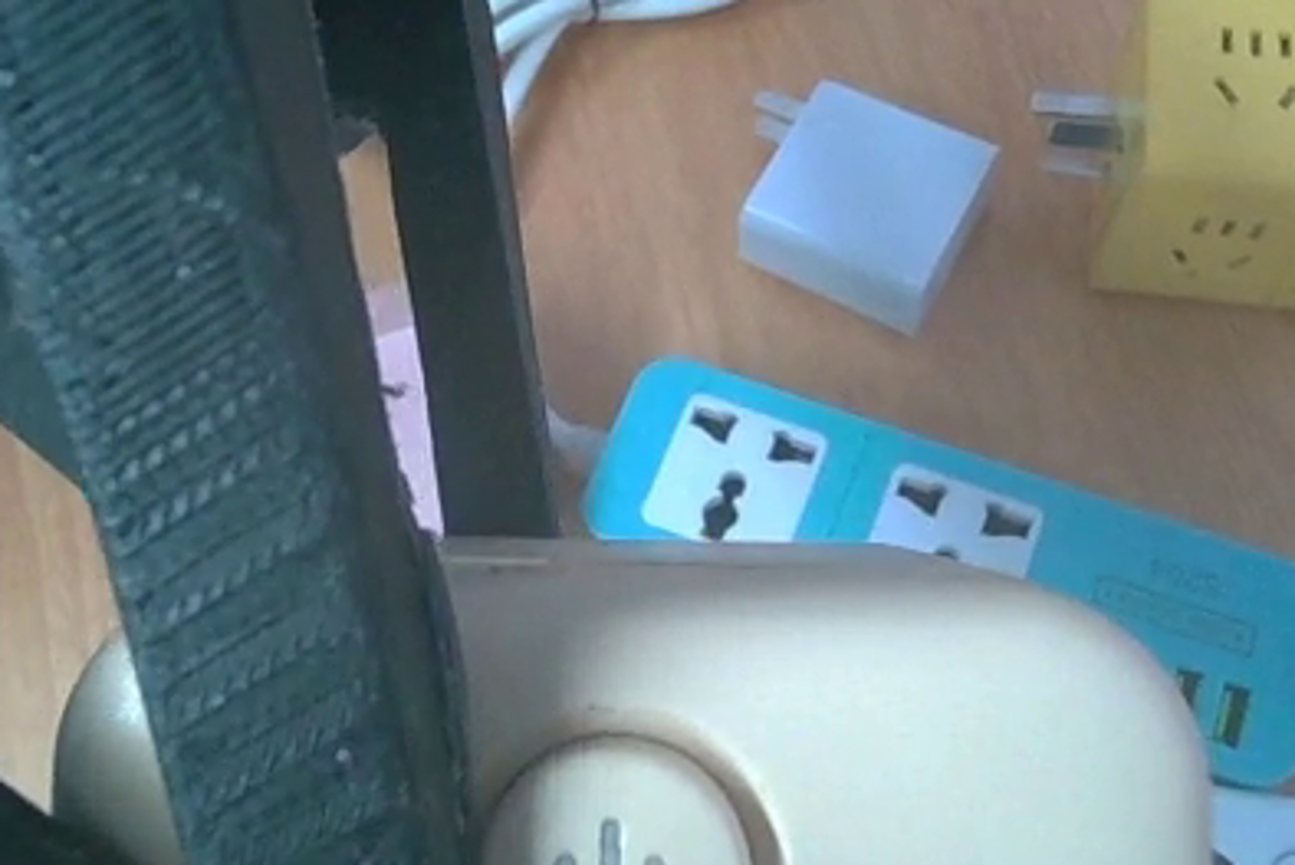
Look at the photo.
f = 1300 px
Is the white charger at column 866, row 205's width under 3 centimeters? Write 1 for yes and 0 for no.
0
